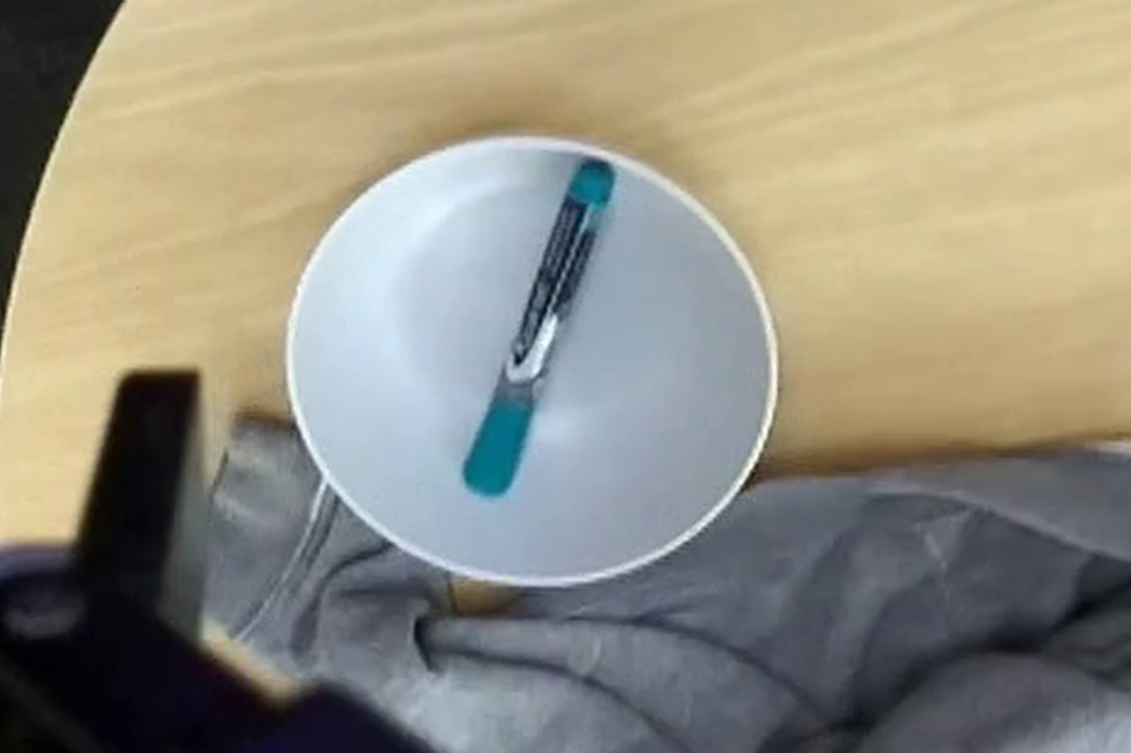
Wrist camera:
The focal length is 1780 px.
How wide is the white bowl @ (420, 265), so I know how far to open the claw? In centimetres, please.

I'd estimate 17.3 cm.

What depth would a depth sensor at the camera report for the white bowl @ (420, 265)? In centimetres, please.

The camera is 67.3 cm from the white bowl @ (420, 265).

